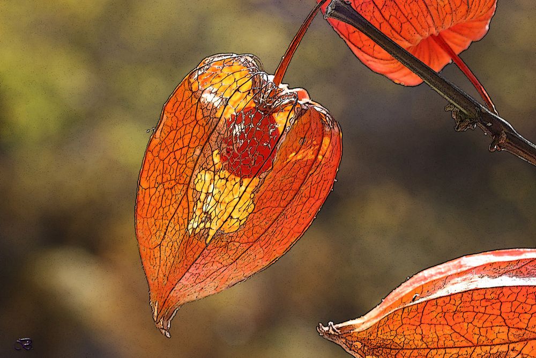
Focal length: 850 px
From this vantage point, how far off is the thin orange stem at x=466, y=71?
Along the camera's viewing axis, the thin orange stem at x=466, y=71 is 16.1 cm out.
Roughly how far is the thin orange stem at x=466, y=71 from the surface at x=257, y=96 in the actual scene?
The thin orange stem at x=466, y=71 and the surface at x=257, y=96 are 4.4 cm apart.
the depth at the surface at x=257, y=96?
The surface at x=257, y=96 is at a depth of 14.2 cm.
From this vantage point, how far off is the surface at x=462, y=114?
The distance from the camera to the surface at x=462, y=114 is 14.1 cm.
